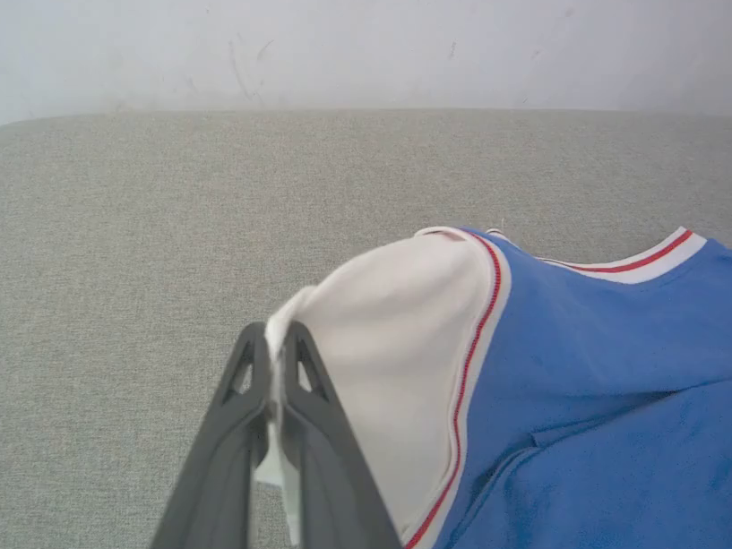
1. How much greater is the camera distance to the spot at <215, 74> than to the spot at <56, 501>?
A: 29.6 inches
B: 13.2 inches
C: 19.8 inches
B: 13.2 inches
2. Tell me the distance from the viewpoint to the spot at <228, 320>.
A: 5.0 inches
B: 10.7 inches
B: 10.7 inches
3. Depth reading at the spot at <620, 533>?
A: 8.8 inches
B: 29.8 inches
C: 16.2 inches
D: 4.8 inches
A: 8.8 inches
4. Please tell me the depth of the spot at <125, 69> as seen from the camera.
A: 20.0 inches
B: 177.3 inches
C: 85.7 inches
D: 41.4 inches
A: 20.0 inches
5. I want to know how far the spot at <437, 47> is from the camera.
A: 44.8 inches
B: 22.1 inches
B: 22.1 inches
6. Taking depth into account, what's the distance between the spot at <125, 69> and the spot at <56, 501>?
A: 43.0 inches
B: 19.9 inches
C: 9.2 inches
D: 4.3 inches
B: 19.9 inches
